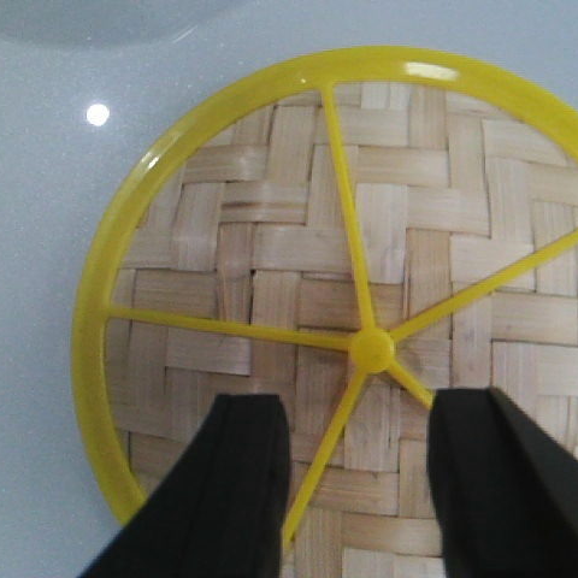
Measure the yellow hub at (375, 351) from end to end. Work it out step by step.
True span ≈ 1.4 cm
Edge pixels: (349, 351), (394, 351)
Span in pixels = 394 - 349 = 45 px
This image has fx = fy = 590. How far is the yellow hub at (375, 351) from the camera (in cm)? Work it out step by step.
Distance = focal length × true span / span in pixels = 590 × 1.4 / 45 = 18.4 cm
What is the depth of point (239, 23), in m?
0.245
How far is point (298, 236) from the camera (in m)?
0.199
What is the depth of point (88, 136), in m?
0.245
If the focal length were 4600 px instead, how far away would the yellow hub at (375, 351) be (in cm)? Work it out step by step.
Distance = focal length × true span / span in pixels = 4600 × 1.4 / 45 = 143.1 cm
